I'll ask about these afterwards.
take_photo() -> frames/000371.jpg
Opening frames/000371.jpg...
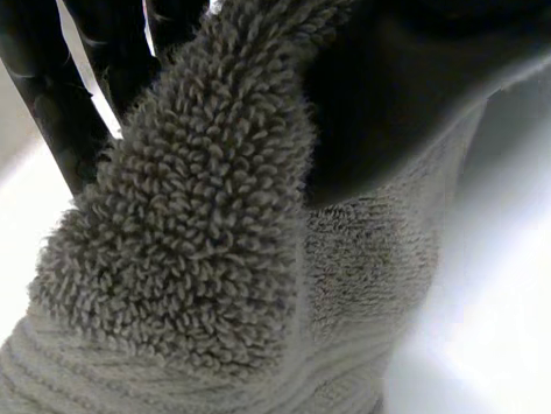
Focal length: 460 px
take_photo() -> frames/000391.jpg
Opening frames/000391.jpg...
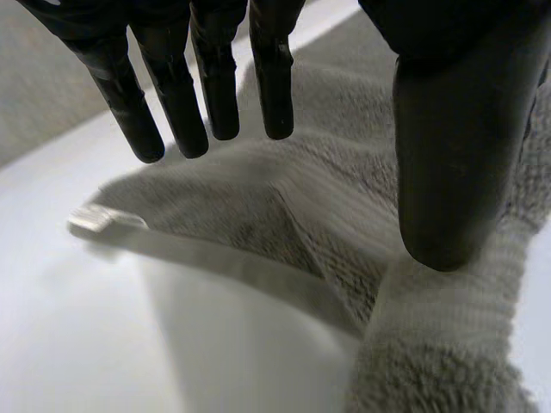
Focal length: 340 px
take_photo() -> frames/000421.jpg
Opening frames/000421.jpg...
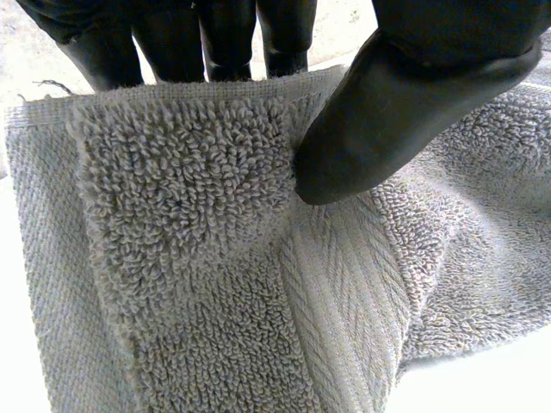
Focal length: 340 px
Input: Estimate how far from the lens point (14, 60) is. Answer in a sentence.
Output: The distance from the camera to point (14, 60) comes out to 53.8 cm.
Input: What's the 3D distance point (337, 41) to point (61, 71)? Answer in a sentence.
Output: Measured in 3D, the distance from point (337, 41) to point (61, 71) is 54.1 cm.
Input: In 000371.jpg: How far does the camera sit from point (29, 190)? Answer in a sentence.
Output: The z-distance from the camera to point (29, 190) is 58.6 cm.
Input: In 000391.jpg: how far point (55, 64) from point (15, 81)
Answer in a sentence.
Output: The distance separating point (55, 64) and point (15, 81) is roughly 6.5 cm.
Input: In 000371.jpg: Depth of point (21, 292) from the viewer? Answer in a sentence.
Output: Point (21, 292) appears at a camera distance of 44.6 cm.
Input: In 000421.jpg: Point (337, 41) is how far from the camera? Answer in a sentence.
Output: The distance from the camera to point (337, 41) comes out to 73.5 cm.
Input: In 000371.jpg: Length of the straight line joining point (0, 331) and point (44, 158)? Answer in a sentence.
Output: Point (44, 158) lies at a distance from point (0, 331) of about 29.3 cm.
